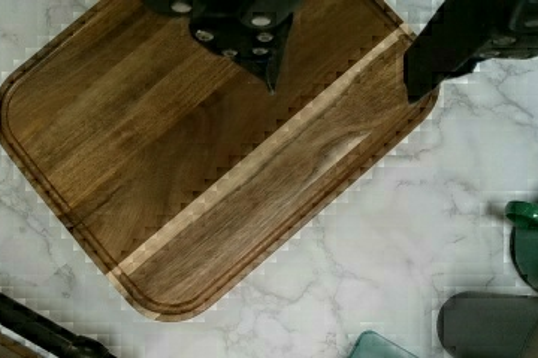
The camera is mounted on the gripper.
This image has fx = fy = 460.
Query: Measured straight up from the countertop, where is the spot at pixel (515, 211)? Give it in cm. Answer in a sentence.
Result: It's 3.3 centimeters up.
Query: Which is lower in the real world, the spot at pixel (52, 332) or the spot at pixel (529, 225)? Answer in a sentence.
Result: The spot at pixel (529, 225) is lower.
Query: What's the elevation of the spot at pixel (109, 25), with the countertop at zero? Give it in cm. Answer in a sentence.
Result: Its height is 1.6 centimeters.
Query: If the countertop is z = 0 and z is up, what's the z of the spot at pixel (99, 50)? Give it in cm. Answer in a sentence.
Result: Its height is 1.5 centimeters.
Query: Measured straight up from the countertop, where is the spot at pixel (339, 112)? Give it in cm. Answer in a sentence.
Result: It's 1.7 centimeters up.
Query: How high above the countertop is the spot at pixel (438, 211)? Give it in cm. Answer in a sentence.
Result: Its height is 0.0 centimeters.
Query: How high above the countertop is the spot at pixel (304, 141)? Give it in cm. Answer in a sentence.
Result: Its height is 1.6 centimeters.
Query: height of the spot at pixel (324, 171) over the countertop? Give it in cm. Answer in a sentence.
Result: It's 1.5 centimeters up.
